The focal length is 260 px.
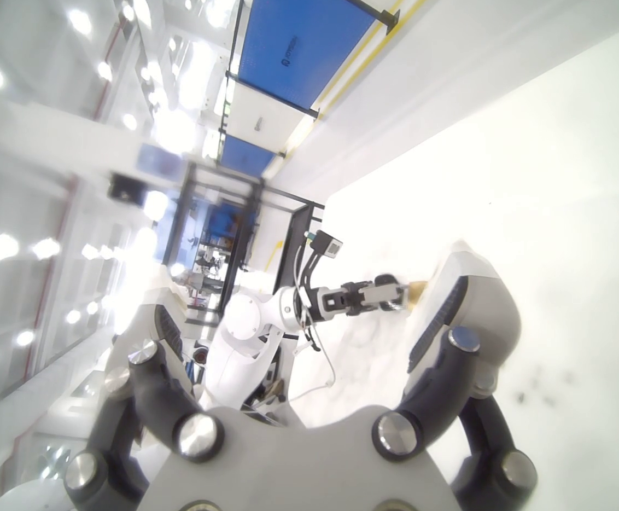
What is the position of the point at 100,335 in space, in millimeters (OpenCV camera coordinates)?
(-4062, 1544, 4846)

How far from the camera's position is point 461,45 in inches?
51.89

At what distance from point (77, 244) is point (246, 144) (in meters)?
3.314

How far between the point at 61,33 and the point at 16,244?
2891 millimetres

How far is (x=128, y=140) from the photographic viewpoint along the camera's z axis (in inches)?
145.33

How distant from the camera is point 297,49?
2.607 metres

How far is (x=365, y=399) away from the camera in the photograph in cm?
44.1

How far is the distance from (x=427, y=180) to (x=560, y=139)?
0.185m

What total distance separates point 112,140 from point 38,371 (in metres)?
3.959

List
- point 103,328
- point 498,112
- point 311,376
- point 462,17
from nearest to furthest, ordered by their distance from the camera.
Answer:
1. point 498,112
2. point 311,376
3. point 462,17
4. point 103,328

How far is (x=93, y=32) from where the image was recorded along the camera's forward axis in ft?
11.091

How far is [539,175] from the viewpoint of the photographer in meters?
0.271

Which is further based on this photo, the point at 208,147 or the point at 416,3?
the point at 208,147

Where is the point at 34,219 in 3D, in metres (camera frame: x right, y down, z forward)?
(-3.961, -0.516, 3.476)

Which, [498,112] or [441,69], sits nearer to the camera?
[498,112]

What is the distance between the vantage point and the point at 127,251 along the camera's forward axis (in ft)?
16.154

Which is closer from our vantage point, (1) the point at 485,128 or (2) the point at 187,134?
(1) the point at 485,128

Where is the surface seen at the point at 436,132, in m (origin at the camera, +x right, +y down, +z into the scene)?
(0.662, -0.644, 1.364)

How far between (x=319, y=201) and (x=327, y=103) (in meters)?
1.404

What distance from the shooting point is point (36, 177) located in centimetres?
335.4

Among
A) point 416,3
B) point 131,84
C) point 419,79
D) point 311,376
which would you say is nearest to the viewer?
point 311,376

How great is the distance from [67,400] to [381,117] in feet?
19.937

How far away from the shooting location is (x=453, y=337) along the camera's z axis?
71mm
